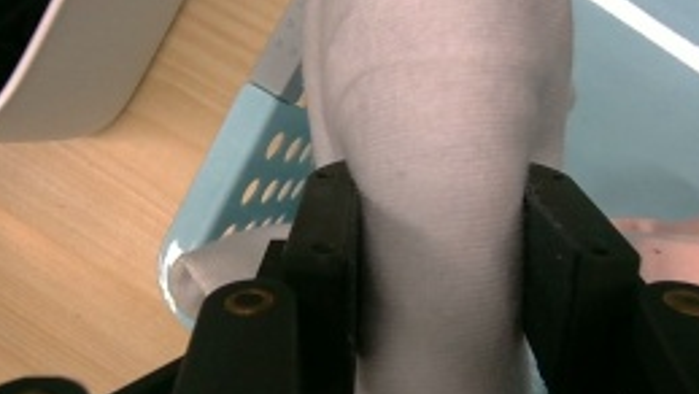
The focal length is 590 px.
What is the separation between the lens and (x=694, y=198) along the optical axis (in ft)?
0.710

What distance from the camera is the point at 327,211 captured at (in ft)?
0.277

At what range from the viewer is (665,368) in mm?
60

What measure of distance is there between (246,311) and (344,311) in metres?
0.012

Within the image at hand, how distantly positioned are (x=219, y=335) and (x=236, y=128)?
100 millimetres

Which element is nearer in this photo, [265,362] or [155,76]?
[265,362]

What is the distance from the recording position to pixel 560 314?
0.250 ft

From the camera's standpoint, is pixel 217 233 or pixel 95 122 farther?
pixel 95 122

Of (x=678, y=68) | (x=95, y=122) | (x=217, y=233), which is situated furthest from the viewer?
(x=95, y=122)

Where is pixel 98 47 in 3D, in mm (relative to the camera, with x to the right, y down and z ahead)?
(-85, -51, 202)

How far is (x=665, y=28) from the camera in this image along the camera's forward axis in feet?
0.701

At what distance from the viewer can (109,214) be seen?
254 mm

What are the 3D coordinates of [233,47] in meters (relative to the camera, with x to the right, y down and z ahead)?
(-0.047, -0.062, 0.241)

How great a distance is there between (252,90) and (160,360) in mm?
148

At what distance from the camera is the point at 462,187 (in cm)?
8.5

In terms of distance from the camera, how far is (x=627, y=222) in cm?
21.7

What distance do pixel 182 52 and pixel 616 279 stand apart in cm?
21.3

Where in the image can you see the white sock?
(438, 144)
